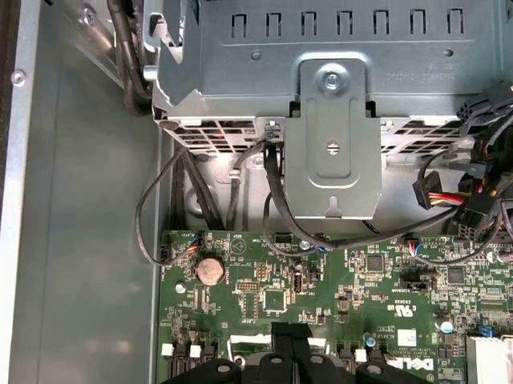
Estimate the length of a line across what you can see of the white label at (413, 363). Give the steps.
Real size ≈ 2.4 cm
Opposite edges: (398, 363), (433, 364)
Size in the image = √((433 − 398)² + (364 − 363)²) = 35 px
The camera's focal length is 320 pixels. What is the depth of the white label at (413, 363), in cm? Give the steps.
Depth = focal length × real size ÷ size in the image = 320 × 2.4 ÷ 35 = 21.9 cm
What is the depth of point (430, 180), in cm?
19.4
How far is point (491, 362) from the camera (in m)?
0.213
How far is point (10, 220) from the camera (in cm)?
10.0
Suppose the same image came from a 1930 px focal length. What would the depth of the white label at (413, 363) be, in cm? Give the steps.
Depth = focal length × real size ÷ size in the image = 1930 × 2.4 ÷ 35 = 132.3 cm
